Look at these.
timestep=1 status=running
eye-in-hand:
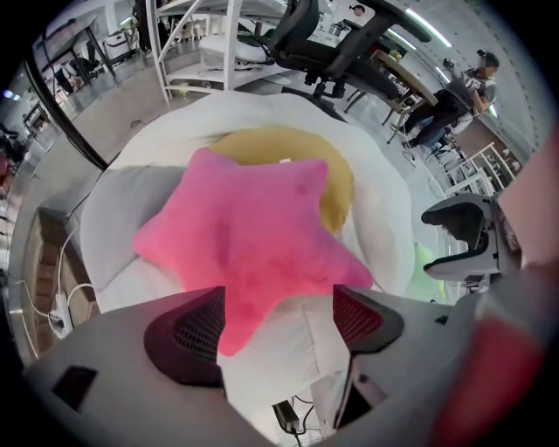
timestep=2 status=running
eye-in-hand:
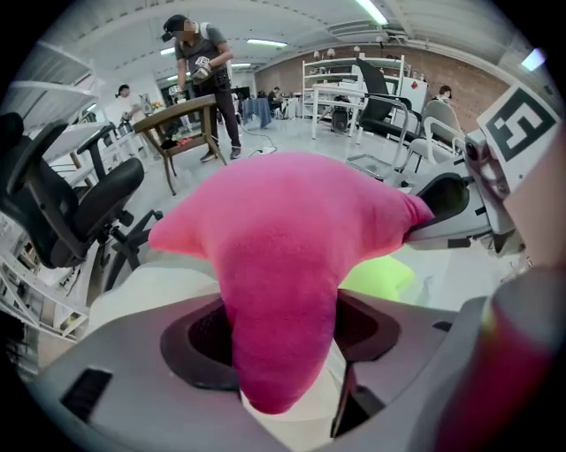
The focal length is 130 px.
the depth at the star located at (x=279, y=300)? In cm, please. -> 5.7
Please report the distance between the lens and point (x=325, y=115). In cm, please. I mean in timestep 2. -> 321.7
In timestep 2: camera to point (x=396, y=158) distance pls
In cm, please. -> 79.6
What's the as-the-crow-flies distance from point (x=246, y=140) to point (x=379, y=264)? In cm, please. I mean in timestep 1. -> 45.0
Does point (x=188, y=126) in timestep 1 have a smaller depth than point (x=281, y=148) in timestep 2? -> yes
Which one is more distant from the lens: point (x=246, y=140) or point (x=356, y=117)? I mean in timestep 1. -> point (x=356, y=117)
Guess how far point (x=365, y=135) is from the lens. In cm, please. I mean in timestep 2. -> 233.1
